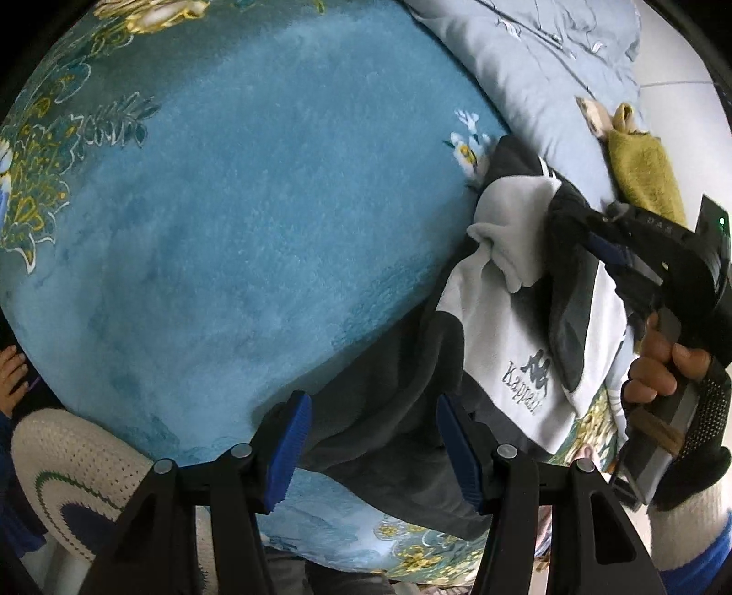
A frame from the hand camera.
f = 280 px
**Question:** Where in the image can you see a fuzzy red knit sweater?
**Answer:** This photo doesn't show any fuzzy red knit sweater.

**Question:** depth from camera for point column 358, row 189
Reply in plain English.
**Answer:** Point column 358, row 189 lies at roughly 22.3 centimetres from the camera.

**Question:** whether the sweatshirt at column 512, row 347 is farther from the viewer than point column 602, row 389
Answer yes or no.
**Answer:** No

